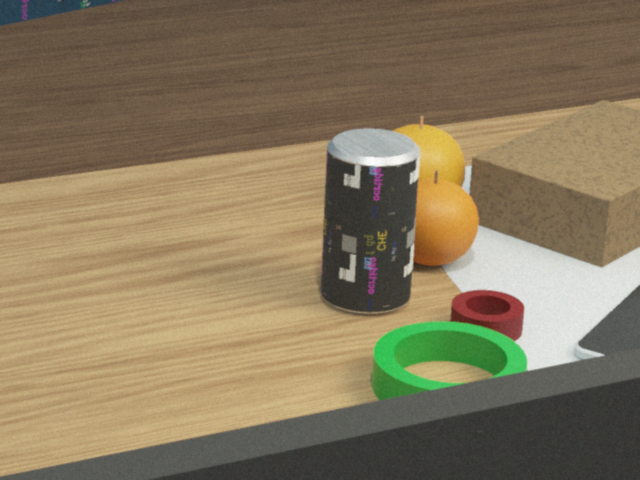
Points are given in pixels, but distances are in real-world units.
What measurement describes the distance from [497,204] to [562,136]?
97 millimetres

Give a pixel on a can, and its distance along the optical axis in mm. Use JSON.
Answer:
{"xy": [369, 221], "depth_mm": 1320}

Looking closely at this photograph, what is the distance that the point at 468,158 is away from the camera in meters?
1.650

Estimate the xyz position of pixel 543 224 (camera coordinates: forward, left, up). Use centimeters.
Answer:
(146.9, -17.4, 1.2)

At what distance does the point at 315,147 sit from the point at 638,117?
28.2cm

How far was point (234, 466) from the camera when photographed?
0.630 m

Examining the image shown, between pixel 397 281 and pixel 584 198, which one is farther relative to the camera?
pixel 584 198

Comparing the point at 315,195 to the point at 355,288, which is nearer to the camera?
the point at 355,288

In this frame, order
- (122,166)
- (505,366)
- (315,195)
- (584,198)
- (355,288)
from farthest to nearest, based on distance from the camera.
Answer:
(122,166), (315,195), (584,198), (355,288), (505,366)

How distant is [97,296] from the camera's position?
136.5cm

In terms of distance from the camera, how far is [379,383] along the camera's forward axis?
4.050 feet

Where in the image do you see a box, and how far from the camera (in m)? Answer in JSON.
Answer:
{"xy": [567, 185], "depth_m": 1.447}

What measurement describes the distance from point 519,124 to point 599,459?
105.1 cm

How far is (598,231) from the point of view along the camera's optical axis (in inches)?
56.56

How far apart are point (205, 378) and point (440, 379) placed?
0.519 ft

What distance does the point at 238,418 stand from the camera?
1.209 meters

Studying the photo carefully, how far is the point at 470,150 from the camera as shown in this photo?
5.473ft

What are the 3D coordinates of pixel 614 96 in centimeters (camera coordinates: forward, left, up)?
(379.5, -59.4, 28.9)

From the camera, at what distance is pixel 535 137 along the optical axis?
1541mm
